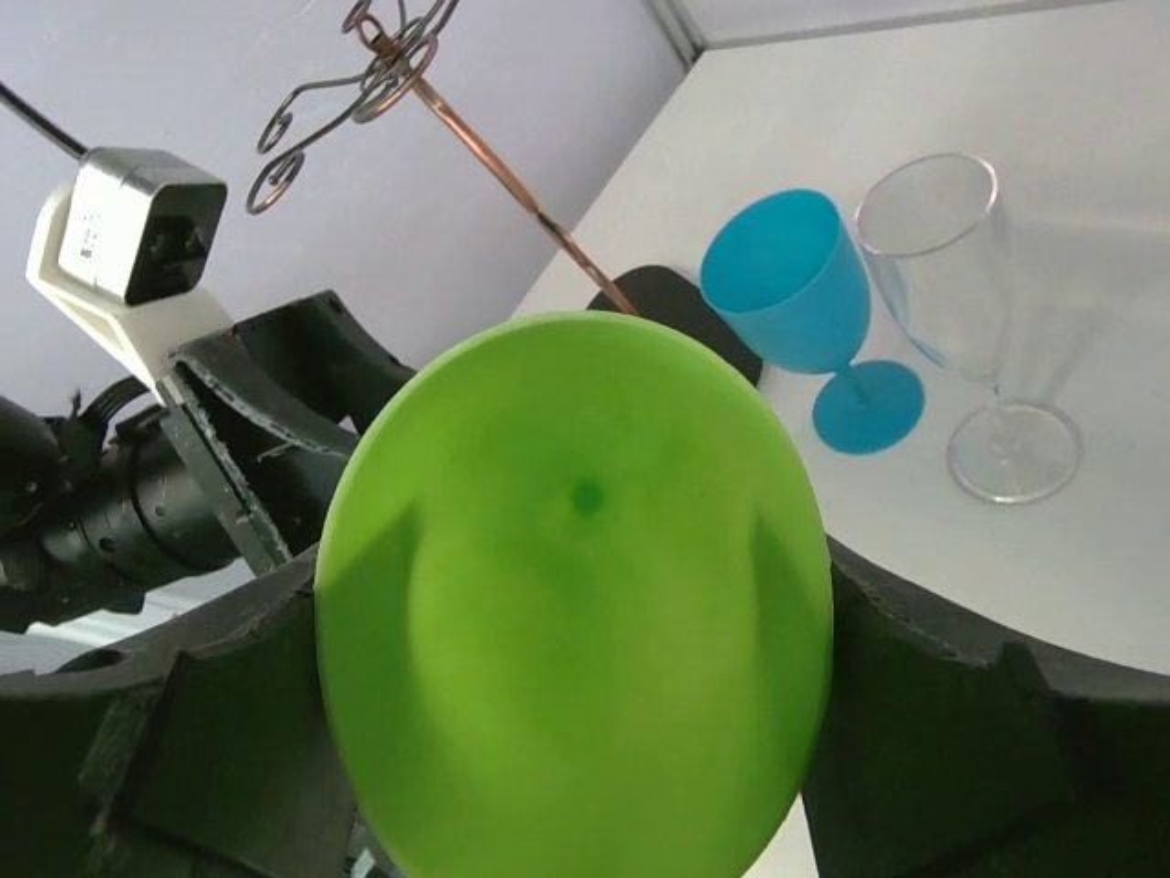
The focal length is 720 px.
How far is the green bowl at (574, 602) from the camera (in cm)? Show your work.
True size ≈ 7.3 cm
Edge pixels: (317, 595), (830, 595)
Size in pixels = 830 - 317 = 513 px
Depth = focal length · true size / size in pixels = 720 · 7.3 / 513 = 10.2 cm
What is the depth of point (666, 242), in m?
0.716
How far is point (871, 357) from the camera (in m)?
0.512
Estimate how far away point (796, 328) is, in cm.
37.6
